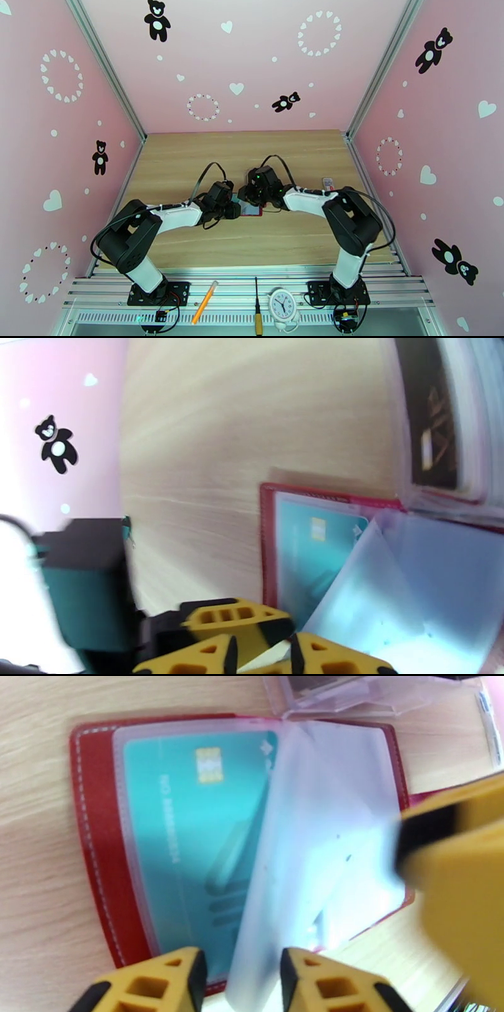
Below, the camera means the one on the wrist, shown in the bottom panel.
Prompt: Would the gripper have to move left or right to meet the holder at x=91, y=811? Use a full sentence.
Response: To line up with the holder at x=91, y=811, the gripper must shift left.

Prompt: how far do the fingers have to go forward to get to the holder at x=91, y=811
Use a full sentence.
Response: The remaining forward travel before the fingers are even with the holder at x=91, y=811 is 1.5 cm.

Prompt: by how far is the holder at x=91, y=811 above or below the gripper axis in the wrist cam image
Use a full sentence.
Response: To bring the jaws onto the holder at x=91, y=811 vertically in the wrist view, the gripper should travel 4.9 cm up.

